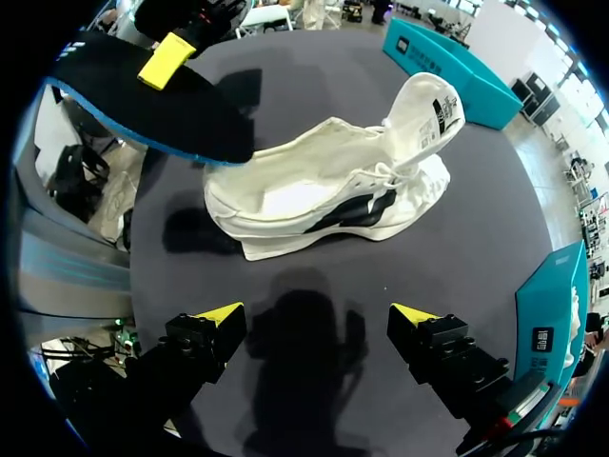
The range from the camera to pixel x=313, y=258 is 23.2 centimetres.
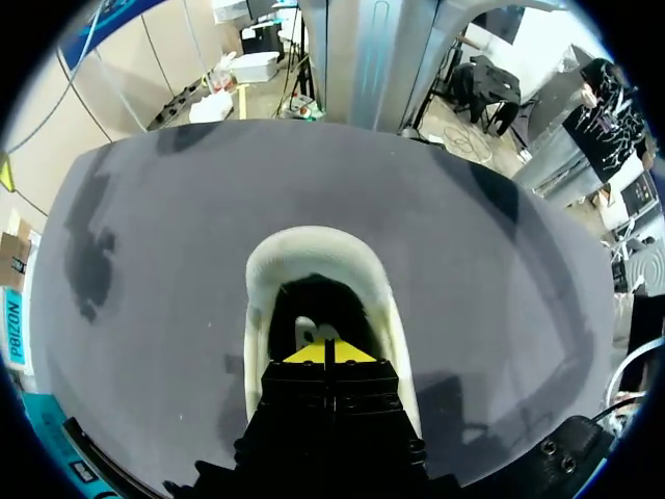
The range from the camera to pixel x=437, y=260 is 18.8 centimetres.
